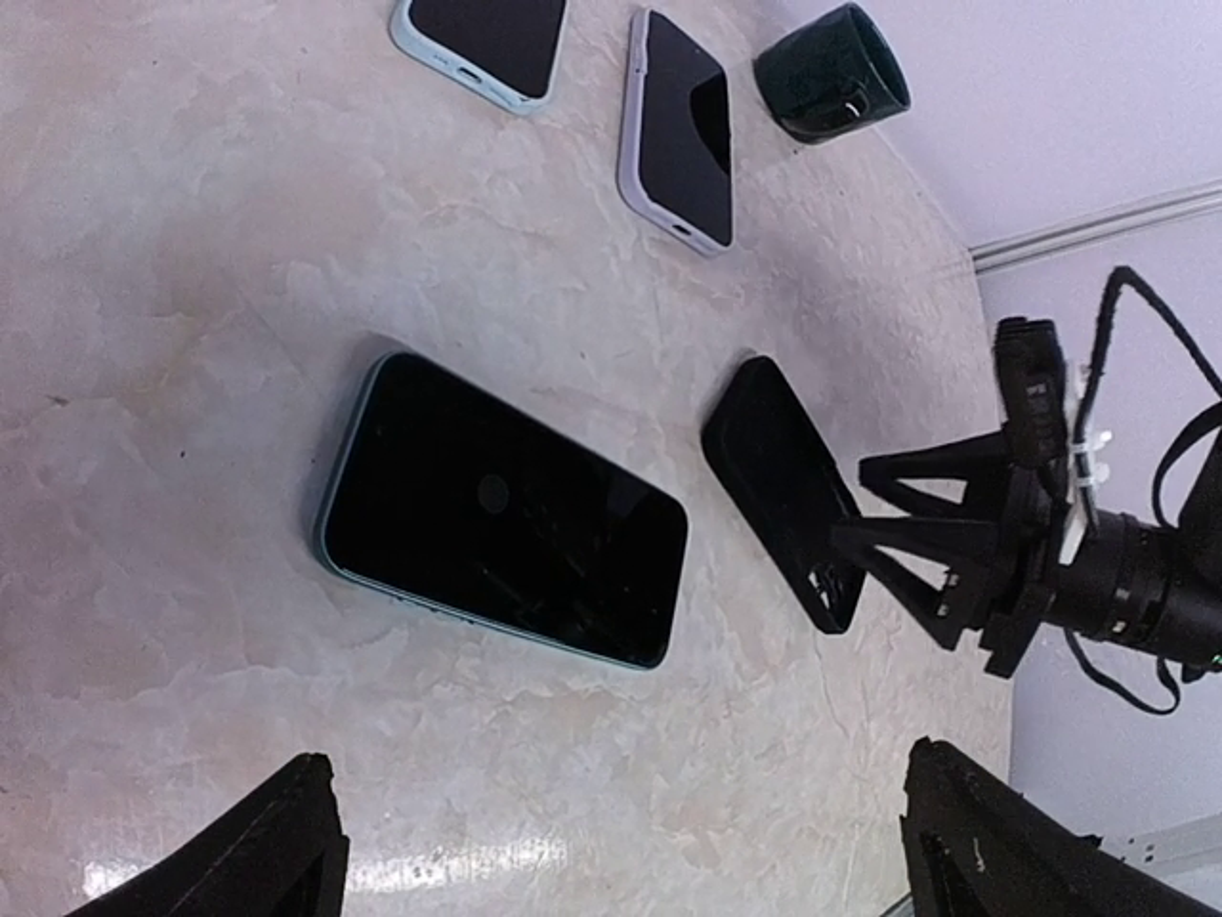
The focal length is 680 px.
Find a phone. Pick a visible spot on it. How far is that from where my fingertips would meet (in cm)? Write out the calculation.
Where the fingertips would meet: pixel (621, 793), depth ≈ 9.4 cm
Phone: pixel (464, 511), depth ≈ 20.4 cm
Forward = object depth - fingertip depth = 20.4 - 9.4 = 11.0 cm
Right of the fingertips ≈ -4.7 cm
Down from the fingertips ≈ -3.5 cm
Total distance = √(forward² + right² + down²) = √(11.0² + (-4.7)² + (-3.5)²) = 12.5 cm
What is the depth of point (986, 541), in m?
0.245
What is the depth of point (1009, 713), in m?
0.645
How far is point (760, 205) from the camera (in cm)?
38.7
